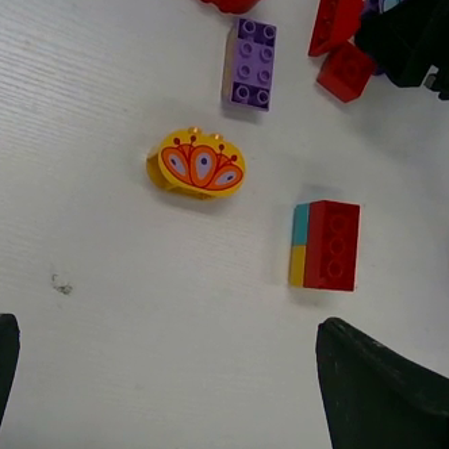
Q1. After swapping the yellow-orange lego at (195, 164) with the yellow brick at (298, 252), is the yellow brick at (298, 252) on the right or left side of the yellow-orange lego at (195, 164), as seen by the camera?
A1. left

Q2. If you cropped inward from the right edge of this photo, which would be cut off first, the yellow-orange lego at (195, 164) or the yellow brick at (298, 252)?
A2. the yellow brick

